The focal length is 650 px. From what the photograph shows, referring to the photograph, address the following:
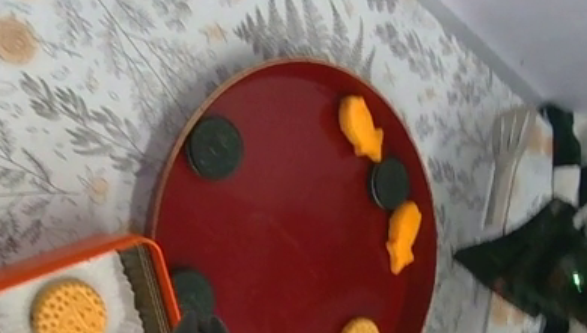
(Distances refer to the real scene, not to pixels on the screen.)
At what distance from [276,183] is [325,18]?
6.03 inches

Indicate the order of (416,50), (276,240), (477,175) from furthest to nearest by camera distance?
(477,175) → (416,50) → (276,240)

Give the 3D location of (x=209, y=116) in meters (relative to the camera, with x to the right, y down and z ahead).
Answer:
(-0.061, -0.035, 0.467)

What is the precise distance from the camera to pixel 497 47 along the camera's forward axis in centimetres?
75.1

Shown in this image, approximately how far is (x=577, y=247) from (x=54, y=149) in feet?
1.386

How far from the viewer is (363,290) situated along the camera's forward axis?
580 millimetres

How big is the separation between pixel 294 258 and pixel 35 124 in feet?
0.764

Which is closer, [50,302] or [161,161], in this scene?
[50,302]

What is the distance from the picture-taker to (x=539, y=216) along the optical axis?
590 millimetres

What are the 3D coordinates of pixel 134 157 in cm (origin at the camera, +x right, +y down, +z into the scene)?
(-11.0, -0.6, 43.9)

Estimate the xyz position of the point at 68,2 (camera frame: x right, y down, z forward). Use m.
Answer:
(-0.146, -0.105, 0.416)

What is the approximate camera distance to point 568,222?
22.41 inches

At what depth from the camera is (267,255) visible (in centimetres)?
50.8

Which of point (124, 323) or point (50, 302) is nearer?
point (50, 302)

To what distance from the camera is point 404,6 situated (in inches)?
25.46

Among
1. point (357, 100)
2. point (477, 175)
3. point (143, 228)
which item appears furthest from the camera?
point (477, 175)

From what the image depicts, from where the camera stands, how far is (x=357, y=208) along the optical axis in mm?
581

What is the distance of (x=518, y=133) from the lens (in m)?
0.770

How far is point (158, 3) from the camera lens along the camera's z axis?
0.462 m

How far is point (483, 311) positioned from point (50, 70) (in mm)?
514

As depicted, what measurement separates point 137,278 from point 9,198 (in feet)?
0.304

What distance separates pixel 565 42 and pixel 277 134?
0.363 metres

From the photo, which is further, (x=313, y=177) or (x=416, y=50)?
(x=416, y=50)
